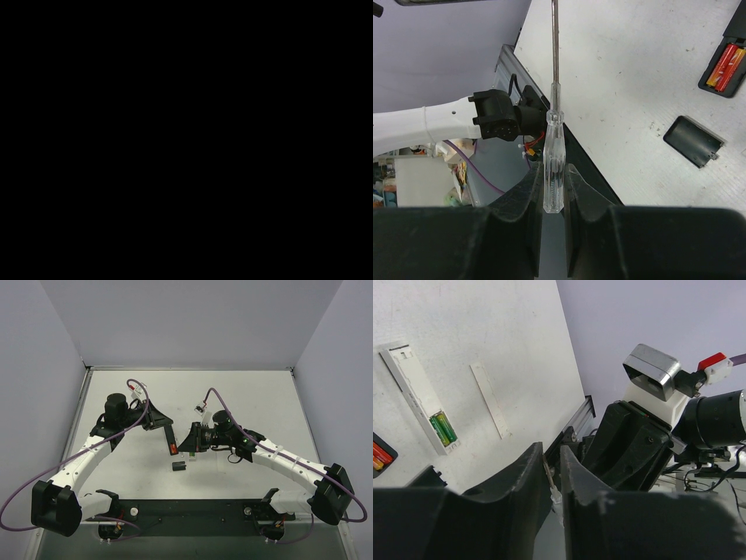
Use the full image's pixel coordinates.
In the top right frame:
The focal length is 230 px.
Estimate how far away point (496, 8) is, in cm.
58.3
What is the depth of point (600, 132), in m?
0.38
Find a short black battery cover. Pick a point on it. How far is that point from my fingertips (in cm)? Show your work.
Where the fingertips would meet: at (553, 168), depth: about 14.9 cm
Short black battery cover: at (692, 142), depth: about 26.6 cm
Ahead = object depth - fingertip depth = 26.6 - 14.9 = 11.7 cm
Right of the fingertips: about 16.0 cm
Down from the fingertips: about -1.5 cm
Straight-line distance = sqrt(ahead^2 + right^2 + down^2) = sqrt(11.7^2 + 16.0^2 + (-1.5)^2) = 19.9 cm
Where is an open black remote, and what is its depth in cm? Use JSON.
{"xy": [735, 23], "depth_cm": 22.8}
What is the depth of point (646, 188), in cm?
31.8
